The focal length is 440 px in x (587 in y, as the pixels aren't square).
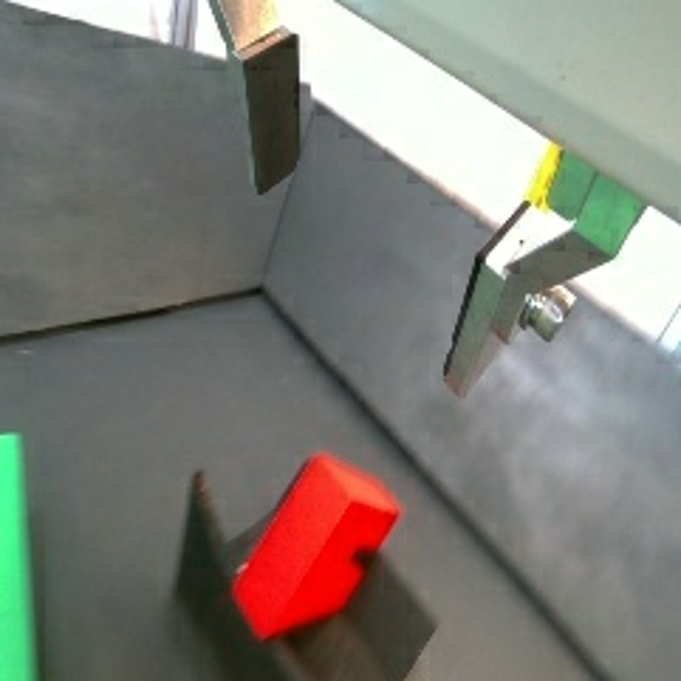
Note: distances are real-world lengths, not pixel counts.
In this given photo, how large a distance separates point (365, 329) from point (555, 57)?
0.402 meters

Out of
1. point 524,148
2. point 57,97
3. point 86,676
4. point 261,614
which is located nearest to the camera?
point 261,614

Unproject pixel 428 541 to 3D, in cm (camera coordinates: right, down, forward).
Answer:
(7.1, 12.3, 36.1)

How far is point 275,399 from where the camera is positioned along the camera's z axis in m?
0.412

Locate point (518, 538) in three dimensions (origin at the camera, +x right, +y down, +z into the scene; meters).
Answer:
(0.148, 0.124, 0.368)

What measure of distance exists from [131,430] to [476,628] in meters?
0.279

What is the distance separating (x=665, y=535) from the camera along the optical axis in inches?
13.63

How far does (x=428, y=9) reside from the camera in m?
0.077

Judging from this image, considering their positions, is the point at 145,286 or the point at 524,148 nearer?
the point at 145,286

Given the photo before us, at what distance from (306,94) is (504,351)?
361mm

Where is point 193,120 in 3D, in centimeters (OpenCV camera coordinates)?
(-15.7, -17.6, 46.8)

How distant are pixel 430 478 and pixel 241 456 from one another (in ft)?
0.560

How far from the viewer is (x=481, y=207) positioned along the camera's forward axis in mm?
569

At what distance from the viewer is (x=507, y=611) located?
34.2cm

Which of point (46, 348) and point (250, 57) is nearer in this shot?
point (250, 57)

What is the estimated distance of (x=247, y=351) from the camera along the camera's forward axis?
446 mm

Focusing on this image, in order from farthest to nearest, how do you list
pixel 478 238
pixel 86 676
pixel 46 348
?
pixel 478 238 → pixel 46 348 → pixel 86 676

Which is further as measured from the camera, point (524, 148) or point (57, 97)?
point (524, 148)

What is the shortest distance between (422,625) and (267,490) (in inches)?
5.31

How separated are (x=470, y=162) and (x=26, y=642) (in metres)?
0.568

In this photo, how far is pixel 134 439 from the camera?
326mm

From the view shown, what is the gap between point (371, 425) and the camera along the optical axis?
436mm

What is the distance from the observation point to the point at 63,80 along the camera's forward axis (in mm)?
379
